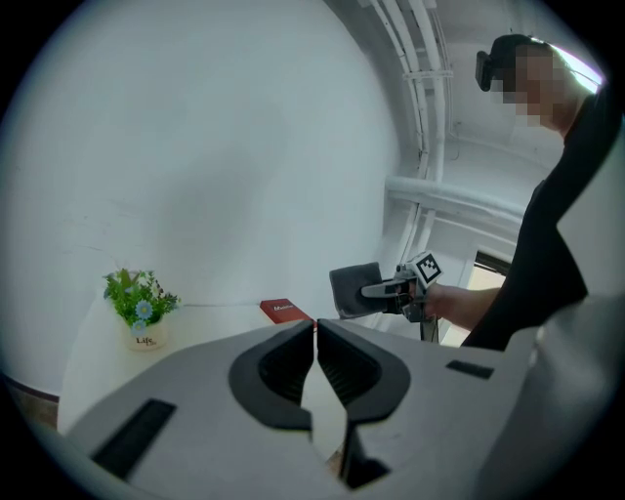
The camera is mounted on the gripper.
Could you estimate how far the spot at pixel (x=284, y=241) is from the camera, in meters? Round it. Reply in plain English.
0.68 metres or so.
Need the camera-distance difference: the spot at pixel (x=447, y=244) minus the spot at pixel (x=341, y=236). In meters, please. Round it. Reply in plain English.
Looks like 0.29 metres.
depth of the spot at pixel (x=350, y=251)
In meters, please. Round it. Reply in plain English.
1.20 metres, roughly.
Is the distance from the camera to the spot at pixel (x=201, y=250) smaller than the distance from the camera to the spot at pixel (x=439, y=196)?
Yes
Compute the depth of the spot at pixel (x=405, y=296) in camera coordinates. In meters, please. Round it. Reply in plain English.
Depth: 0.30 metres.
